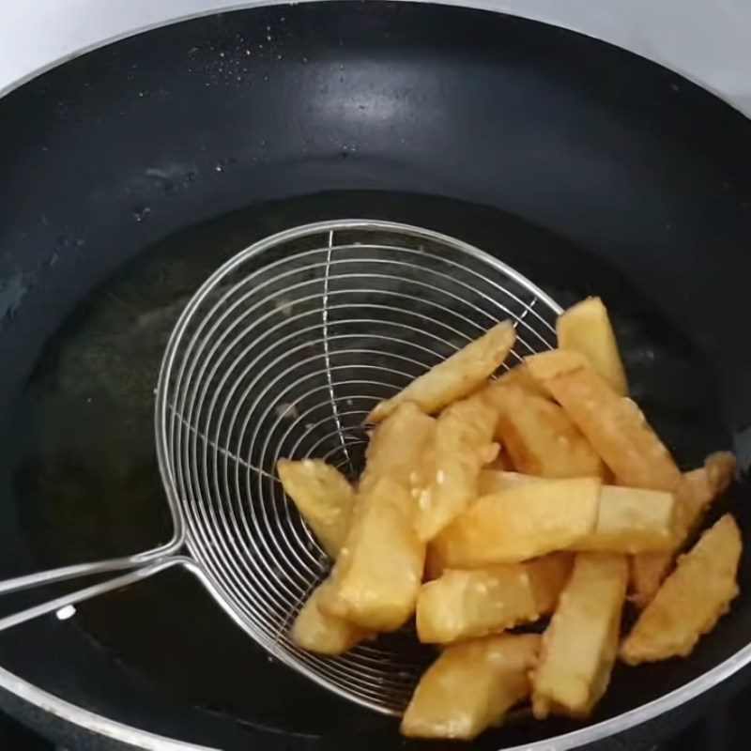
How broad is the pile of fried potato at pixel (x=518, y=530) in meters?
0.158 meters

How broad is the fried potato wedge at pixel (x=614, y=514) in meters?
0.023 meters

How long would the fried potato wedge at pixel (x=614, y=514) be if I held it up to a ruler in meters?
0.070 meters

